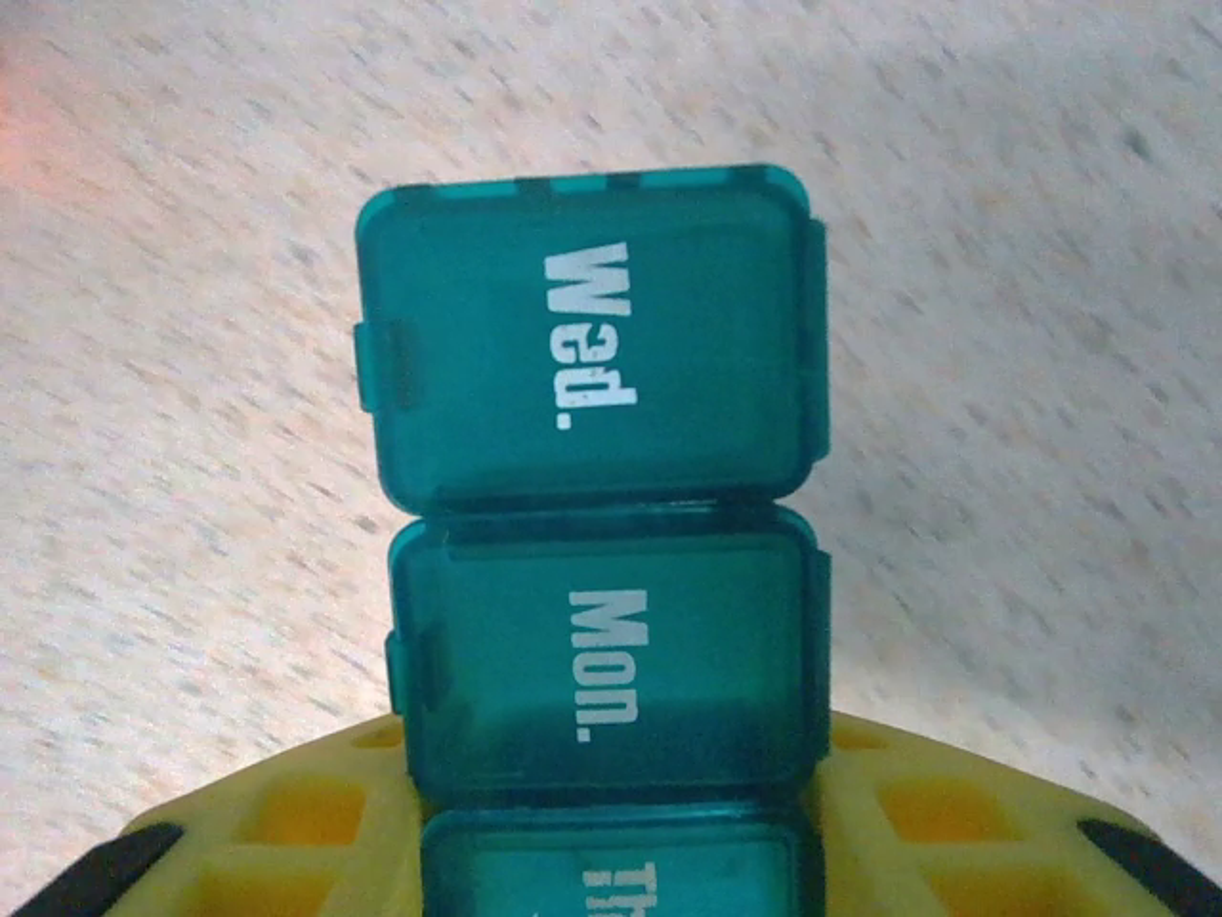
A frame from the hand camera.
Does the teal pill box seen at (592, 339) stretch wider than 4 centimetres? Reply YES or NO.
NO
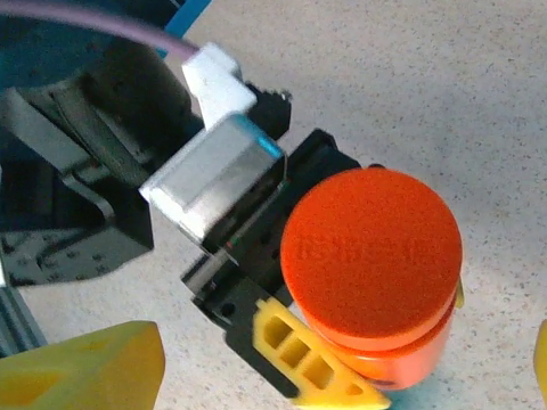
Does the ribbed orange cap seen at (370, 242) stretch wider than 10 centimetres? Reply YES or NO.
NO
